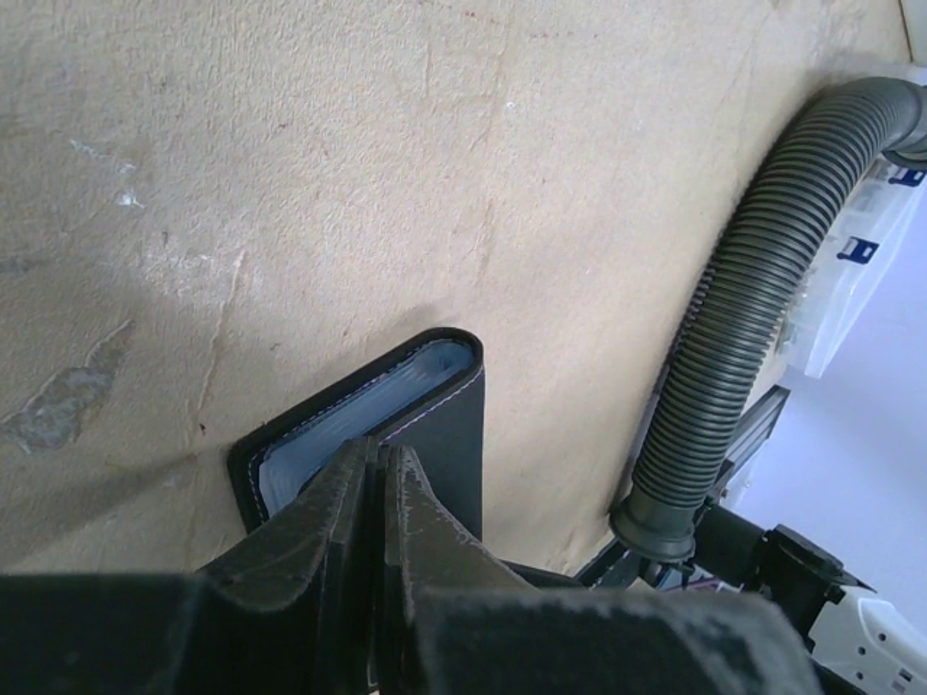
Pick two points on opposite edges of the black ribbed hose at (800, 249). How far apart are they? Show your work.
Real size ~ 33.7 cm
Endpoints: (612, 527), (914, 84)
Apparent size = sqrt((914 - 612)**2 + (527 - 84)**2) = 536 px
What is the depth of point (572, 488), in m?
0.35
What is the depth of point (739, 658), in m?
0.03
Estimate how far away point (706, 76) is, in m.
0.26
